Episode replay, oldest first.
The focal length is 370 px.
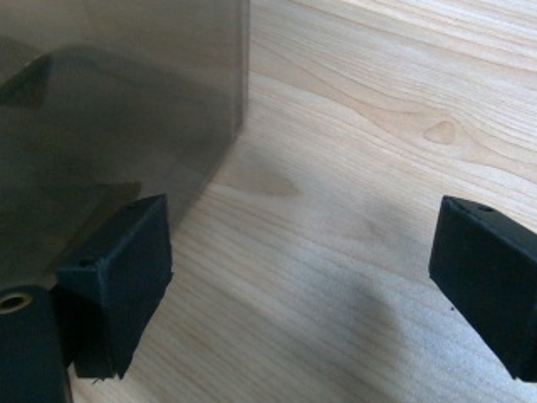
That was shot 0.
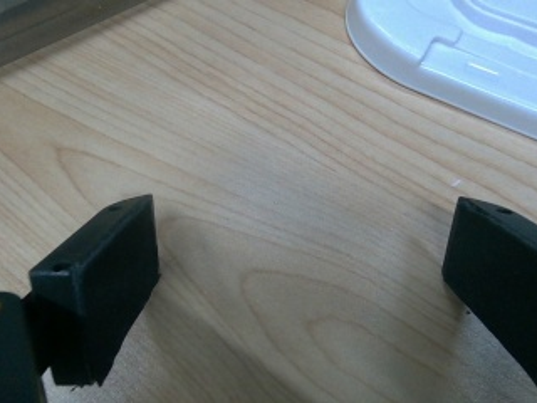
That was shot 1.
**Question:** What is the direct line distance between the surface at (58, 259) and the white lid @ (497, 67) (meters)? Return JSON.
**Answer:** {"estimate_m": 0.14}

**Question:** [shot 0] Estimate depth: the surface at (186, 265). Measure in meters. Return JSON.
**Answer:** {"estimate_m": 0.13}

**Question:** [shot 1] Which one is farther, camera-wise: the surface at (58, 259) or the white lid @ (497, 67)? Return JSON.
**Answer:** {"estimate": "white lid @ (497, 67)"}

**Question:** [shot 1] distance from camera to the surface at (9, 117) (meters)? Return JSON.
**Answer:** {"estimate_m": 0.13}

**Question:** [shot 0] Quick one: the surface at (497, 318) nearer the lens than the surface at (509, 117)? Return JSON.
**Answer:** {"estimate": true}

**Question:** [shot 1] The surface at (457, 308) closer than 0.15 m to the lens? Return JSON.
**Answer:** {"estimate": true}

